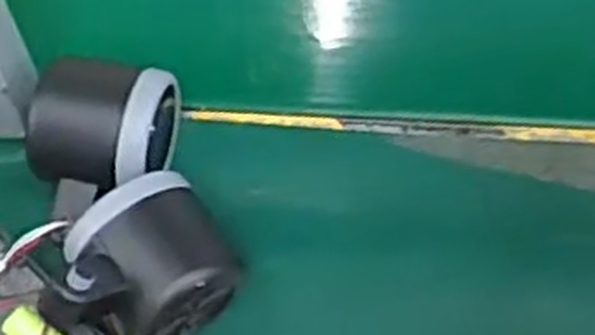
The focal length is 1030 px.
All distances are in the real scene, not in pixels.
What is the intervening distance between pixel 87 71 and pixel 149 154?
1.82 inches

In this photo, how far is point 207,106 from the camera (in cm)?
51.7

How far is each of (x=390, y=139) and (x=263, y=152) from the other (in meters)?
0.063

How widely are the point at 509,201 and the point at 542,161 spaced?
3.0 centimetres

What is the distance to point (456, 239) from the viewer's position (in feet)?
1.501

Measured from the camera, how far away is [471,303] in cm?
44.7

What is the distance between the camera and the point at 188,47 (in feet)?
1.769

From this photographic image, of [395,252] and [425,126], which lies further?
[425,126]

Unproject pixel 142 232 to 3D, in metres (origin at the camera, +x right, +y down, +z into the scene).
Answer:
(-0.061, 0.025, 0.407)

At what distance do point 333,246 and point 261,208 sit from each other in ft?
0.127

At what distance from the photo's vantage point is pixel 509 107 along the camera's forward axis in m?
1.054

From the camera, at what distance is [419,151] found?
1.620ft

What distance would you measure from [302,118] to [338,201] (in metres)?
0.058

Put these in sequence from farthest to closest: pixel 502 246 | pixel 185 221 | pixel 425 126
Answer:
pixel 425 126 → pixel 502 246 → pixel 185 221

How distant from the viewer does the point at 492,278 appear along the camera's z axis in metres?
0.453

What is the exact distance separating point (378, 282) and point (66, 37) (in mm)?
222

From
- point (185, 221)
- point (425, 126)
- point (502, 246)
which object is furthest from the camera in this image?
point (425, 126)

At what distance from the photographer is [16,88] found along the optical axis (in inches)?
18.07

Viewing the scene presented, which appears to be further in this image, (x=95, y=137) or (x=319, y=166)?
(x=319, y=166)

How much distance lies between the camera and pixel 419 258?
0.451m

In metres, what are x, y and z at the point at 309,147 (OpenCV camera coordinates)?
(0.006, -0.010, 0.494)

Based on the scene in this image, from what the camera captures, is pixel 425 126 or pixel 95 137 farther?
pixel 425 126

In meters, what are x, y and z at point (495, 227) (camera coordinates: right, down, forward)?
(0.088, 0.026, 0.465)
